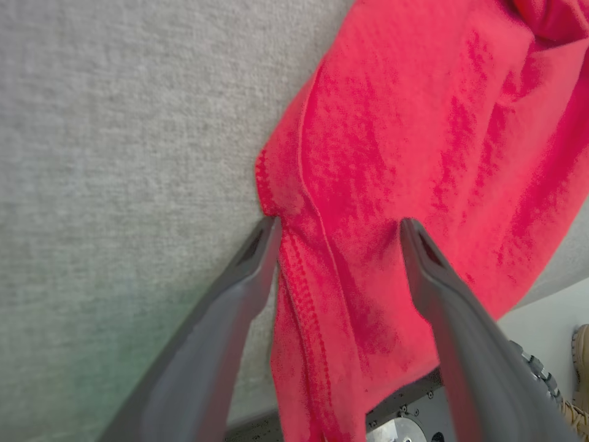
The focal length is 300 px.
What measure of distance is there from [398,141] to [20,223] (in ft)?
0.363

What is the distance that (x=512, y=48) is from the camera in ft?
0.421

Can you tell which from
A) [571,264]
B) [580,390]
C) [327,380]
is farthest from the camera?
[580,390]

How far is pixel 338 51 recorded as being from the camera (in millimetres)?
99

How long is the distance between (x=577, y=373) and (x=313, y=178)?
1.064 metres

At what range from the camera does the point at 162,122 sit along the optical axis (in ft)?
0.276

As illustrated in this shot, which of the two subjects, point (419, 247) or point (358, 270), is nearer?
point (419, 247)

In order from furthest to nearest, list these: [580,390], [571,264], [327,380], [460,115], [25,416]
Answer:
[580,390] > [571,264] > [460,115] > [327,380] > [25,416]

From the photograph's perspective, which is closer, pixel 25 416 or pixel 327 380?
pixel 25 416

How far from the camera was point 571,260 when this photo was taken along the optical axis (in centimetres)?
20.4

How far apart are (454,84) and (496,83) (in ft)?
0.075

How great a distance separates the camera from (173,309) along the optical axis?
8.8 centimetres

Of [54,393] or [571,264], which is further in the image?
[571,264]

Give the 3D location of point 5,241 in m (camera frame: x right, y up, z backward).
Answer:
(-0.065, -0.005, -0.072)

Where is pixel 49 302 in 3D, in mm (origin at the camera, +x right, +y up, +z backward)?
(-57, -19, -75)

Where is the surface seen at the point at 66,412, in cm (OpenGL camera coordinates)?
(-5.8, -4.9, -8.1)

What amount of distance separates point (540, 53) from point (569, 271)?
17.3cm

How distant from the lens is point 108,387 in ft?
0.275

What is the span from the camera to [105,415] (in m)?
0.085

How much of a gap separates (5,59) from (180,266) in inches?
2.47

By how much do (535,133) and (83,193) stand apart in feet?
0.642

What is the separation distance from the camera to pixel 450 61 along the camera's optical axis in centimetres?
11.4

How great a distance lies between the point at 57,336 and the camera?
0.252 feet
